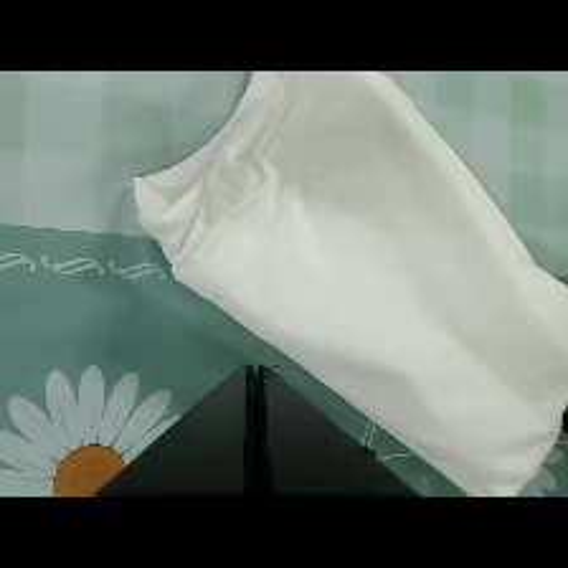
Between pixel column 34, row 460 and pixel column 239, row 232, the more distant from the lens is pixel column 239, row 232.
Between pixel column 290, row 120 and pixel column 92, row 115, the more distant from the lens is pixel column 290, row 120.
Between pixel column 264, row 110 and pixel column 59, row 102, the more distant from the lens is pixel column 264, row 110.
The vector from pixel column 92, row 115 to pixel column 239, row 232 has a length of 10.4 cm.
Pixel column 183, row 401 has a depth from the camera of 34.3 cm.
